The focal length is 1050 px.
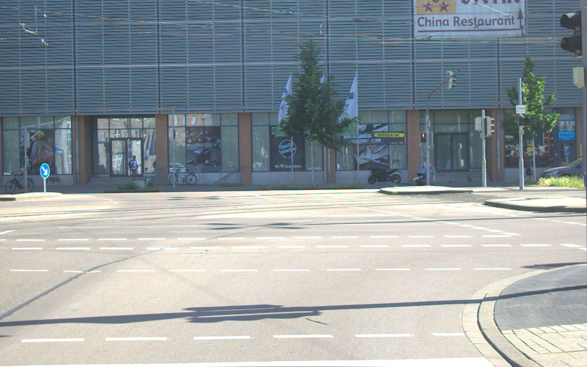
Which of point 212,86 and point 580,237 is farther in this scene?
point 212,86

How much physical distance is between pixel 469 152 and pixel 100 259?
5518 centimetres

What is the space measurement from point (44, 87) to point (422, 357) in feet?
201

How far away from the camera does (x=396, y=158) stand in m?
66.7

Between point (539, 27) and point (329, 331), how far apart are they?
5940 cm

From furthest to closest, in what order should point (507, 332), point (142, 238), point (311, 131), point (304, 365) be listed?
point (311, 131)
point (142, 238)
point (507, 332)
point (304, 365)

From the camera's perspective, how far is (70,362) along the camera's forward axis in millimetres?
7862

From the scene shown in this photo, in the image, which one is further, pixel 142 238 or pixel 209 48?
pixel 209 48

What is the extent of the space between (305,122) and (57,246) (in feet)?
133

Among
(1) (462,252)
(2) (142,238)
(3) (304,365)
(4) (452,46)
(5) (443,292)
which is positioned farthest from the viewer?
(4) (452,46)

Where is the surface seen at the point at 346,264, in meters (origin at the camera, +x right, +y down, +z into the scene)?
(0.79, 1.20, 14.90)

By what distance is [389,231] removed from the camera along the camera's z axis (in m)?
20.5

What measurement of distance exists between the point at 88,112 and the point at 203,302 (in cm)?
5739

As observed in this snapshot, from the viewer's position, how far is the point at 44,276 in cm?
1326

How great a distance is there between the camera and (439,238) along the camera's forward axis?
19.0 meters

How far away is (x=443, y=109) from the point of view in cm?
6859

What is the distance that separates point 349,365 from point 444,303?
359 centimetres

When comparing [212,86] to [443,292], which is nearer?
[443,292]

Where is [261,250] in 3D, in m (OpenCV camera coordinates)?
(-0.47, 1.12, 16.67)

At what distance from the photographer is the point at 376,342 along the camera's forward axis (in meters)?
8.82

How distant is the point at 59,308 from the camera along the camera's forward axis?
35.0 ft

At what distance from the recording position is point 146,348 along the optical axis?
27.7 feet

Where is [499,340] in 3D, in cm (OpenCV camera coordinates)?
(178, 136, 894)
